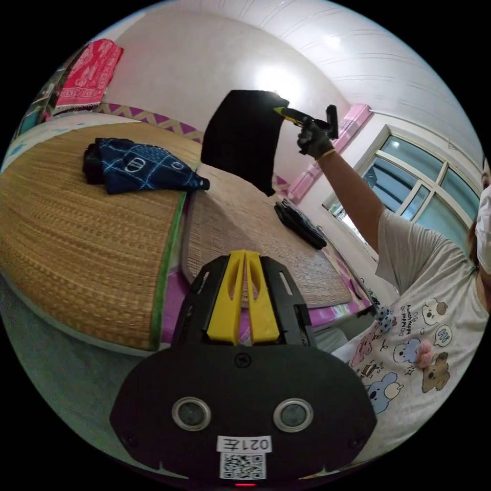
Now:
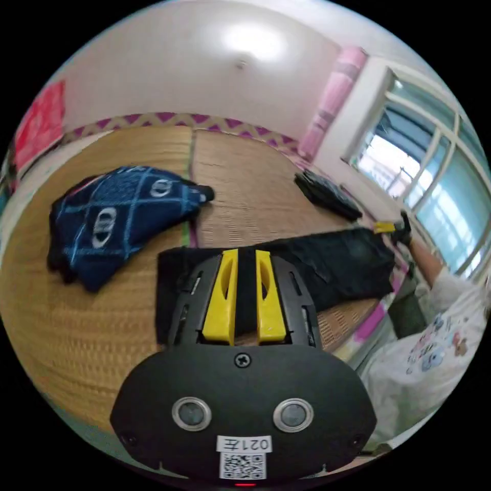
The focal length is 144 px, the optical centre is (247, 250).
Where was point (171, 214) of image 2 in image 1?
[179, 180]
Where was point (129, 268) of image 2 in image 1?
[139, 194]
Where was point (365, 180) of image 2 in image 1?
[339, 225]
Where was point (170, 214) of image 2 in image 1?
[179, 180]
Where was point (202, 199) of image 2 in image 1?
[201, 184]
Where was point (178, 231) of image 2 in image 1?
[178, 194]
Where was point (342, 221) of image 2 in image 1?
[307, 246]
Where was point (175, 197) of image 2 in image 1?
[185, 173]
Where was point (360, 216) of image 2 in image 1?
[324, 246]
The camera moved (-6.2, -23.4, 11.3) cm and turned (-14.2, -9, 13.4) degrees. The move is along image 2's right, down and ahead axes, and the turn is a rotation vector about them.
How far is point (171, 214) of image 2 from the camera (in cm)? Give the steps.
Same point in image 1: (179, 180)
Lens distortion: too large to triangulate
Depth by eye ≈ 34.8 cm
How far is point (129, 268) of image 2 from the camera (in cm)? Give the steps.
Same point in image 1: (139, 194)
Lens distortion: too large to triangulate
Depth by eye ≈ 26.6 cm
